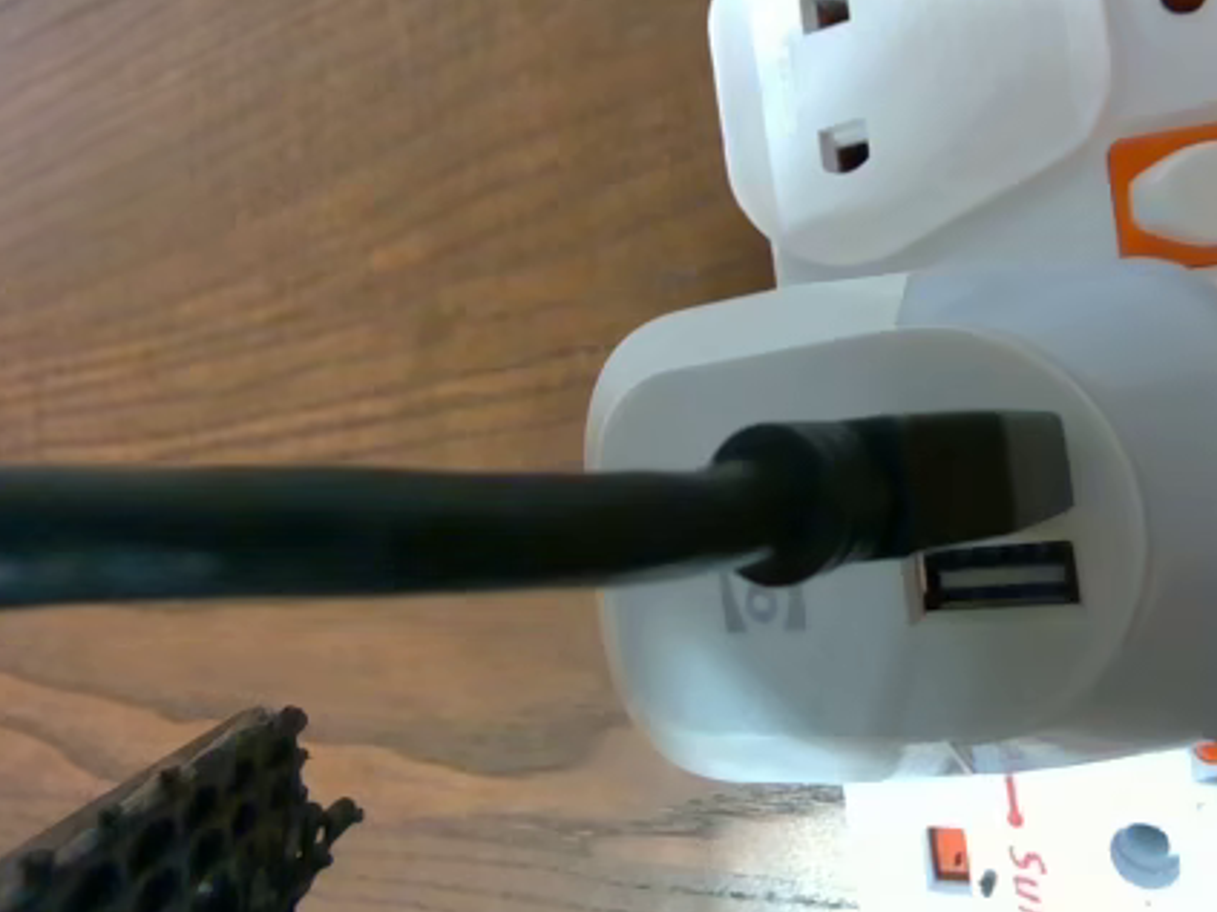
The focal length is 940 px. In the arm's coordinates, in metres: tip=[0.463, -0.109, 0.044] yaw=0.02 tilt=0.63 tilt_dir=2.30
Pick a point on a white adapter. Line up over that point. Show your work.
White adapter: pixel (867, 674)
Going straight down, the gripper lands at: (731, 764)
Offset right in the image: about 0.015 m
Offset up in the image: about 0.012 m
Image right, in the arm's axes = (cos(yaw), sin(yaw)) = (cos(0.02), sin(0.02)) = (1.000, 0.020)
Image up, in the arm's axes = (-sin(yaw), cos(yaw)) = (-0.020, 1.000)
Move = offset right * image right + offset up * image up = 0.015 * (1.000, 0.020) + 0.012 * (-0.020, 1.000) = (0.015, 0.012) m
Target = tip + move = (0.463, -0.109) + (0.015, 0.012) = (0.478, -0.097) m
Distance to move = sqrt(0.015^2 + 0.012^2) = 0.019 m
Lined up already (within 0.02 m)? 0.019 < 0.02, so yes
